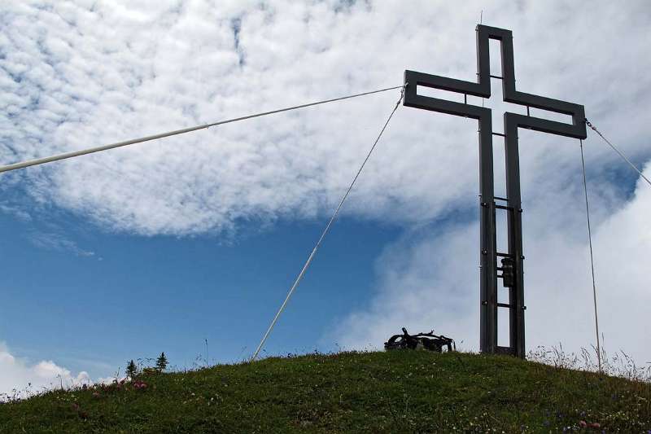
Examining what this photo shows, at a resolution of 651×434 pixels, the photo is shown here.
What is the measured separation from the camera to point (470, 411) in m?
10.6

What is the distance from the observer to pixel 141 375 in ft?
40.8

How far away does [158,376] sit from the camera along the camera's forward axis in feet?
40.7

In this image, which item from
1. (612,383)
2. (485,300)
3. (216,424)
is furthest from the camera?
(485,300)

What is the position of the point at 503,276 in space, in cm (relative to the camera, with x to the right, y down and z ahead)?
(436, 146, 1549)

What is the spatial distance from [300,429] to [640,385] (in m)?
6.65

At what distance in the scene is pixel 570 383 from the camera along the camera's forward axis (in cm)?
1200

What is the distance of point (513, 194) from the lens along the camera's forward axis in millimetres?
16141

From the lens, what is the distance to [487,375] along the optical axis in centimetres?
1238

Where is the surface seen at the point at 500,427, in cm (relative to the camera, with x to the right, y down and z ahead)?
(275, 330, 991)

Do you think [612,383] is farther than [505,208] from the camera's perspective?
No

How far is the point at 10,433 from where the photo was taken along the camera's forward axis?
31.9 ft

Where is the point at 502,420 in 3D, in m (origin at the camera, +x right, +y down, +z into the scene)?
(2.85, 3.28, 10.20)

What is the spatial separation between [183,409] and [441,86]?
10.2 meters

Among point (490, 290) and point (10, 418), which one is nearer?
point (10, 418)

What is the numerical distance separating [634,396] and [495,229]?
17.7 ft

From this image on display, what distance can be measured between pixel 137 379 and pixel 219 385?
5.43 feet

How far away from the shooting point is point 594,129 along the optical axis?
17578 millimetres

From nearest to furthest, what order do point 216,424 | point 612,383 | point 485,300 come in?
point 216,424
point 612,383
point 485,300

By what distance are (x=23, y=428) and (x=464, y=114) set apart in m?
12.0

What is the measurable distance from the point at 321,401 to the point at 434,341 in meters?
4.25

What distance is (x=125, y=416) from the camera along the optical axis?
34.1 feet

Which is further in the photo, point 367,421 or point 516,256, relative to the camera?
point 516,256
